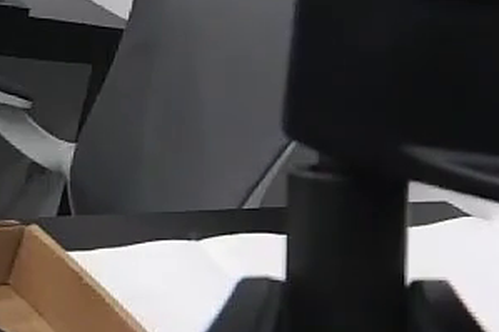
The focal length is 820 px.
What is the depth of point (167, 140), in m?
1.111
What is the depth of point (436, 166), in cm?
9.5
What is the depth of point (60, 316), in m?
0.472
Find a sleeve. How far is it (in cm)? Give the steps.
Location: (347, 286)
Edges: (285, 292), (404, 295)
Size in pixels = √((404 - 285)² + (295 - 292)²) = 119 px
Real size ≈ 1.6 cm
Depth = focal length × real size / size in pixels = 820 × 1.6 / 119 = 11.0 cm
